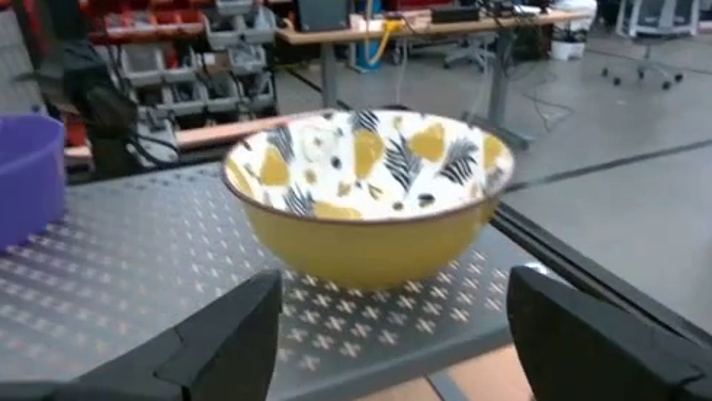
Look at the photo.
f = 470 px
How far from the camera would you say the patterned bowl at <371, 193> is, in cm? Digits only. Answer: 24.9
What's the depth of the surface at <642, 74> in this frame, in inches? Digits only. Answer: 166.9
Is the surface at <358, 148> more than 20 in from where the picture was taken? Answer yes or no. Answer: No
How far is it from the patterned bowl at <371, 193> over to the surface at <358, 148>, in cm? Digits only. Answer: 2.5
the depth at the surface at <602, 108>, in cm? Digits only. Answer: 358.6
